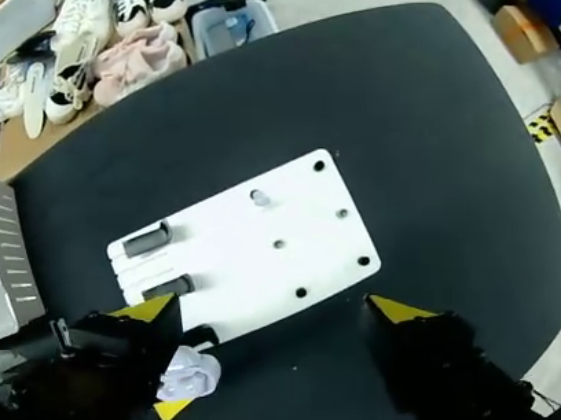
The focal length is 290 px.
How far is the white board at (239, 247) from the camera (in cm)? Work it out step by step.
Physical size ≈ 16.0 cm
Edge pixels: (216, 195), (272, 322)
Size in the image = √((272 - 216)² + (322 - 195)²) = 139 px
Distance = focal length × physical size / size in the image = 290 × 16.0 / 139 = 33.4 cm
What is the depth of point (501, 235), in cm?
33.1
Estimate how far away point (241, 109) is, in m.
0.359
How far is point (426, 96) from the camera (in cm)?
36.8
